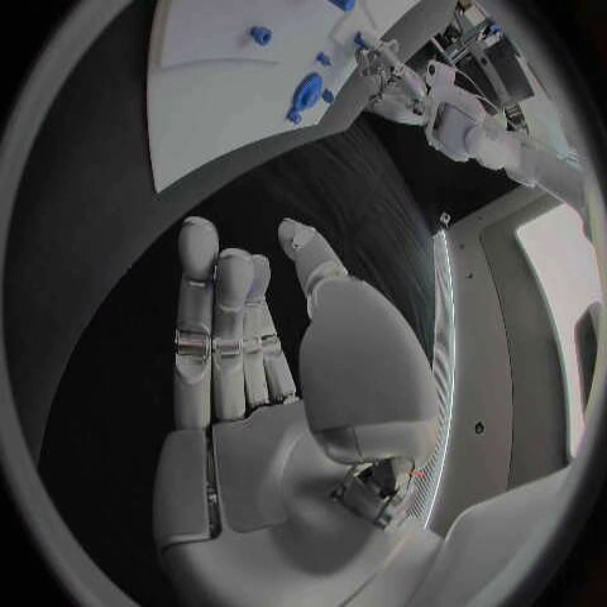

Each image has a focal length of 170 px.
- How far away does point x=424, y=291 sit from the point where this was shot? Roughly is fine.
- 1.5 metres
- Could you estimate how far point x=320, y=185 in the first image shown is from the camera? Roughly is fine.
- 1.0 metres
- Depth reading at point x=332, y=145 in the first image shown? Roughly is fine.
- 1.2 metres
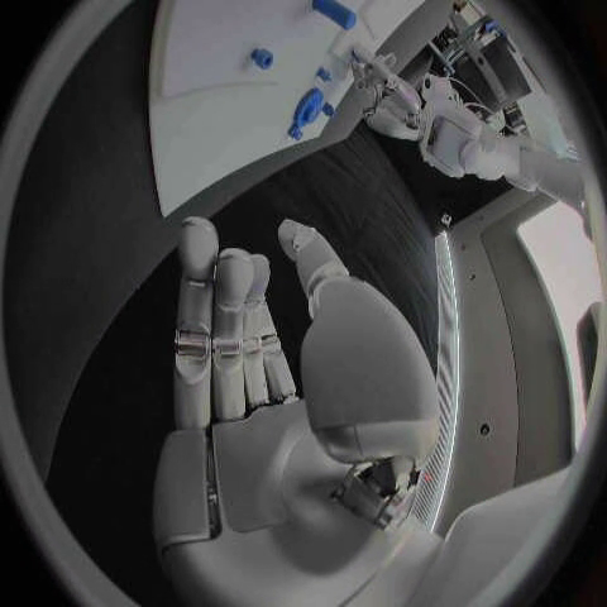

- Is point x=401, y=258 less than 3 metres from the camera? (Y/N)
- Y
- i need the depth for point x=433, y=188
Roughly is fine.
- 2.1 metres
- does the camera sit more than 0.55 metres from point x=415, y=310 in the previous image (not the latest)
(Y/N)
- Y
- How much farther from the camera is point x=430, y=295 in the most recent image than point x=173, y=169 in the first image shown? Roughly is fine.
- 1.4 metres
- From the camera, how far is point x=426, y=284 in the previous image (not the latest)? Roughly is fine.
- 1.6 metres
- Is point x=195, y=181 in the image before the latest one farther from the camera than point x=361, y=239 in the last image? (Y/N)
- N
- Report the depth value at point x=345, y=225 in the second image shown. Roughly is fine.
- 1.1 metres
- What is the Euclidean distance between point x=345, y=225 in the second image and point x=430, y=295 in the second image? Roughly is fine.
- 1.2 metres
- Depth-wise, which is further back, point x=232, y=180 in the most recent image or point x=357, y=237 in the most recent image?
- point x=357, y=237 in the most recent image
